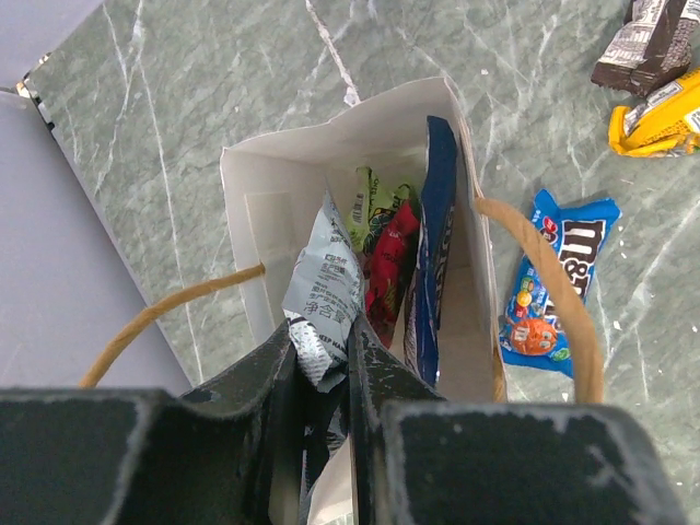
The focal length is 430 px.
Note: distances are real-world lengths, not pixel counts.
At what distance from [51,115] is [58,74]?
0.04 metres

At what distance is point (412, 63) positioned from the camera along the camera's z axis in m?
0.33

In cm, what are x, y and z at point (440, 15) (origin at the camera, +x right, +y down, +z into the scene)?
(6.8, -18.4, 31.4)

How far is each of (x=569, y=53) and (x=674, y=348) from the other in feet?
0.73

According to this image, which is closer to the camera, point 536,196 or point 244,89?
point 536,196

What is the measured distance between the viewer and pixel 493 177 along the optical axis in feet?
1.06

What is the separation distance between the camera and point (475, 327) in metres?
0.33

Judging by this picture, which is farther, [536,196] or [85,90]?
[85,90]

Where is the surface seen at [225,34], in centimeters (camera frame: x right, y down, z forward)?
(-10.5, -19.7, 36.3)

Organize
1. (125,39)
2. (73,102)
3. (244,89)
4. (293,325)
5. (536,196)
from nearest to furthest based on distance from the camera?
(293,325), (536,196), (244,89), (125,39), (73,102)

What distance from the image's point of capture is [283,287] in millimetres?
182

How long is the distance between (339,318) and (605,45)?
0.29m

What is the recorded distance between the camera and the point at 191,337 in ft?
1.39

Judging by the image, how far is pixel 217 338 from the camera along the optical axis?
0.41 meters

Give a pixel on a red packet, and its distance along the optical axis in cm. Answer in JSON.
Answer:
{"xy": [391, 263], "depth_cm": 26.3}

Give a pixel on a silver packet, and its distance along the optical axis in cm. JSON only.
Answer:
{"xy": [323, 290], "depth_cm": 13.0}

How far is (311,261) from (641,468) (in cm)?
11.5

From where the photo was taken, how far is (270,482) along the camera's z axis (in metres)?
0.07

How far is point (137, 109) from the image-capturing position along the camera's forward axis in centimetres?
39.9
